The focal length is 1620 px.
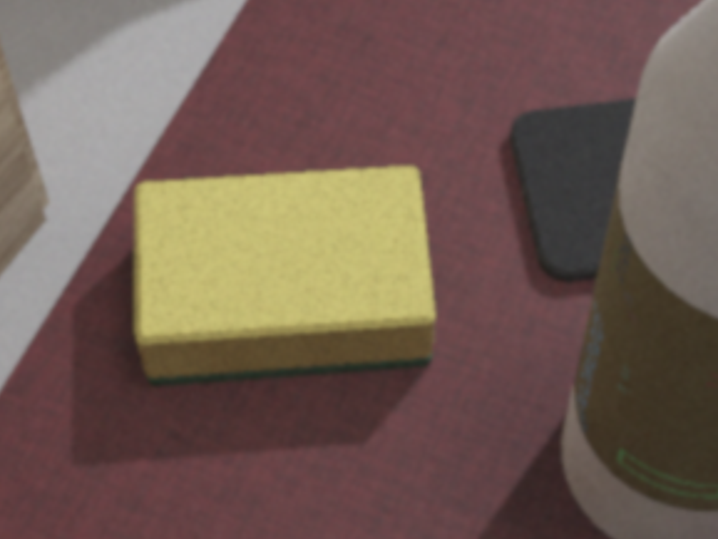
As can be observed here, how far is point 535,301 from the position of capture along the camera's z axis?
1.852 feet

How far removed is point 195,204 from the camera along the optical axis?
0.548 metres

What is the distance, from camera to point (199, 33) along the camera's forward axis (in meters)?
0.632

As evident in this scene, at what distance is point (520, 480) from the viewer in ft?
1.735
